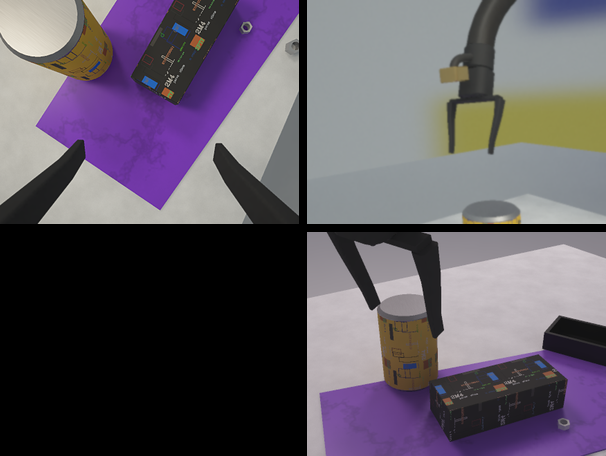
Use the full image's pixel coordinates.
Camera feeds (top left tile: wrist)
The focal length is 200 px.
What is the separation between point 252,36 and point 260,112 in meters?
0.101

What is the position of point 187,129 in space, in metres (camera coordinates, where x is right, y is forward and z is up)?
(0.052, 0.271, -0.023)

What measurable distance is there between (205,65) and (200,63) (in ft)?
0.156

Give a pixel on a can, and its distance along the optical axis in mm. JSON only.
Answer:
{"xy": [53, 29], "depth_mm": 166}

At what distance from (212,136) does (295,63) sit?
0.145m

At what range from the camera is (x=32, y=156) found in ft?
0.930

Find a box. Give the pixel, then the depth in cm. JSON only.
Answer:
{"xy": [186, 38], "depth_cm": 22.6}

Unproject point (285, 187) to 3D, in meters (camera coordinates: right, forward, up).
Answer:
(0.712, 1.023, -0.397)

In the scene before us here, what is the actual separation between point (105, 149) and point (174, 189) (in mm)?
109

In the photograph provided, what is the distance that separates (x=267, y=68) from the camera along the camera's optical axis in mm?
266

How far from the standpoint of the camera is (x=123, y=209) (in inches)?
10.94

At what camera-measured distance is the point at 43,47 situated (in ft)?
0.546

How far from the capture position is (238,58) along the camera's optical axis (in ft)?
0.874

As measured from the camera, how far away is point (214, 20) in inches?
8.84

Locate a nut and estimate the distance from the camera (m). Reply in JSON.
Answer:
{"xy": [245, 24], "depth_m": 0.262}

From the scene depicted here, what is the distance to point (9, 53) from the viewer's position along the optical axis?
0.284 metres

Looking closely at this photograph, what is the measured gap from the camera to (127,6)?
0.273 meters
